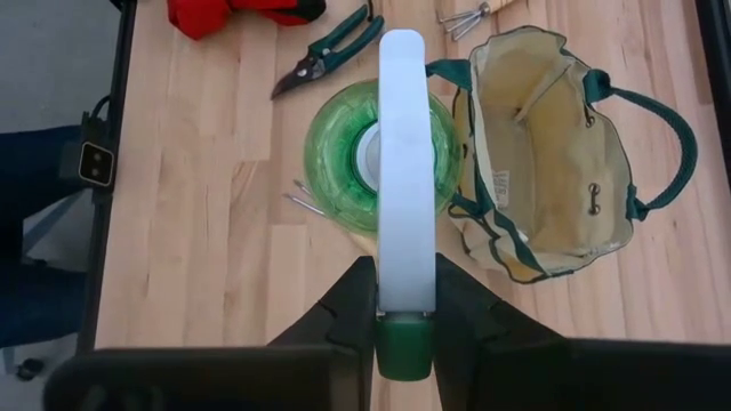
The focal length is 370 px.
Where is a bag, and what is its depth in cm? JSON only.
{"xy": [544, 209], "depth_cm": 39.5}
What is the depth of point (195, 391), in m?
0.035
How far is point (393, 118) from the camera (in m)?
0.103
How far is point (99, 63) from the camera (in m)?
1.426
